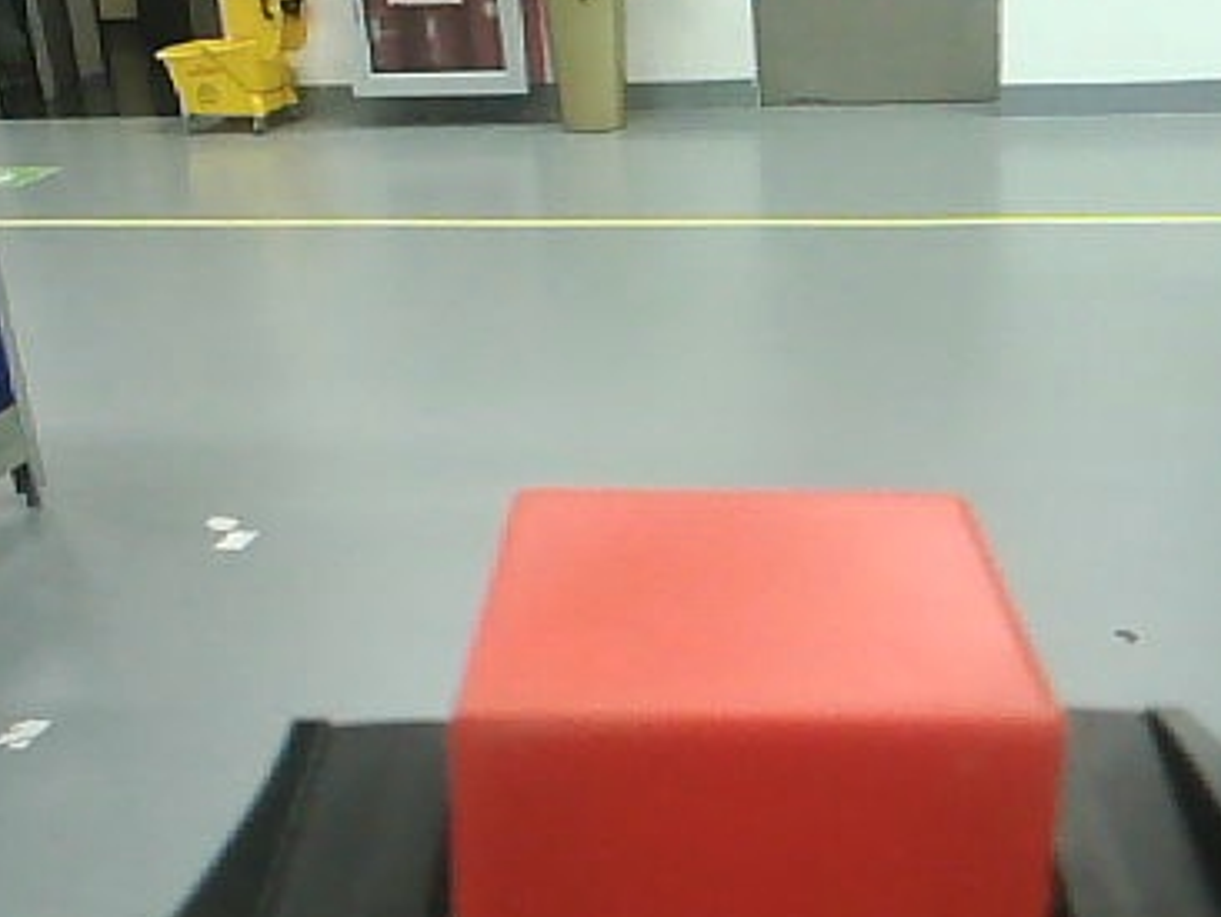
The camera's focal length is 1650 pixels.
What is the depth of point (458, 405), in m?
3.057
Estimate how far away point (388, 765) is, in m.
0.102
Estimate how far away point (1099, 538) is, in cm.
241.6
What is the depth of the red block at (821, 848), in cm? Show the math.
True size ≈ 3.2 cm
Edges: (455, 848), (1049, 848)
Size in pixels = 1049 − 455 = 594 px
Depth = focal length × true size / size in pixels = 1650 × 3.2 / 594 = 8.9 cm
